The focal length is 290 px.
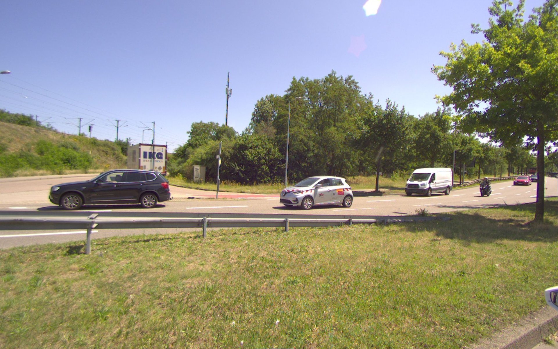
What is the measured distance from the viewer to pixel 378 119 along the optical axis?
81.8 feet

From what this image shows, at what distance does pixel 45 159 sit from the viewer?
35290 millimetres

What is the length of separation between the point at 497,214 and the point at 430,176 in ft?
51.2

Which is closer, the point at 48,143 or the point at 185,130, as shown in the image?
the point at 48,143

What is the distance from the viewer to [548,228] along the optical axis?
7916mm

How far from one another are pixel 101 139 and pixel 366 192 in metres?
54.9

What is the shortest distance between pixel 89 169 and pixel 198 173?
1775 cm

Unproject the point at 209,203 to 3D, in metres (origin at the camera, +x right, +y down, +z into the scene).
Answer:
(-3.52, 1.29, 14.16)

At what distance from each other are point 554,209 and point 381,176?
105ft

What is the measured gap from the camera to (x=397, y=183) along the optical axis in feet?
119

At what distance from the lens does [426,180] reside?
82.5 ft

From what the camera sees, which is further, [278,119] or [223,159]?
[278,119]

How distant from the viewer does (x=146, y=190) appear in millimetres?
12680

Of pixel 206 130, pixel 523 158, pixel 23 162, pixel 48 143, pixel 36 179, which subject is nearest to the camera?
pixel 36 179

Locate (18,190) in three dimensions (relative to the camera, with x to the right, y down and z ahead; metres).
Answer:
(-16.61, 0.81, 18.07)

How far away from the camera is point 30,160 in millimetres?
32554

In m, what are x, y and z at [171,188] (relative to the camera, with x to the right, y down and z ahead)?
(-5.04, 0.50, 13.18)

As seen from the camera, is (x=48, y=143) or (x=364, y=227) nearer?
(x=364, y=227)

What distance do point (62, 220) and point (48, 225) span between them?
56cm

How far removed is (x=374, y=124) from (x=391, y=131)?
1.74 m

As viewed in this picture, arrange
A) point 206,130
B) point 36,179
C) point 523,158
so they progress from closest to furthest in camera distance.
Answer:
point 36,179 → point 206,130 → point 523,158

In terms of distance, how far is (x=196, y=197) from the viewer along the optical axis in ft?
56.6

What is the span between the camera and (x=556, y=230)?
24.9 feet
